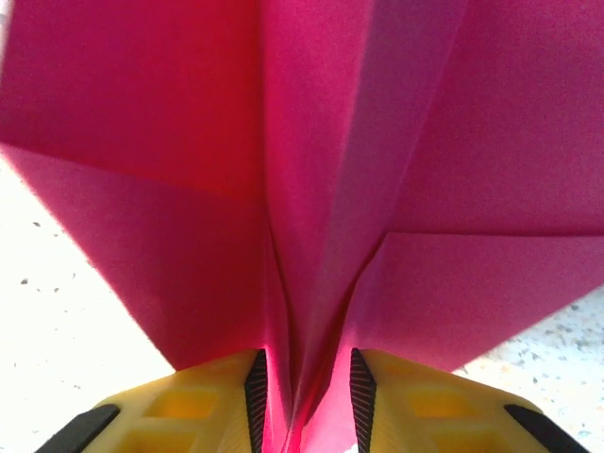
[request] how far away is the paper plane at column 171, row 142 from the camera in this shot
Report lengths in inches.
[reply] Approximately 3.1 in.
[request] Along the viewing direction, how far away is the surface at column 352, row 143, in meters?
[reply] That's 0.075 m.
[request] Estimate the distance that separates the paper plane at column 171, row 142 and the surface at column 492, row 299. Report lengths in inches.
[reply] 3.3 in or so.
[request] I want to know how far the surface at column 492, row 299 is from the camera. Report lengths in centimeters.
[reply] Its depth is about 9.2 cm.
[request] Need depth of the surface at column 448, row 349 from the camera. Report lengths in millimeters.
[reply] Depth: 98 mm.
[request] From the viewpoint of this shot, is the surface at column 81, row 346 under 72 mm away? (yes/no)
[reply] no
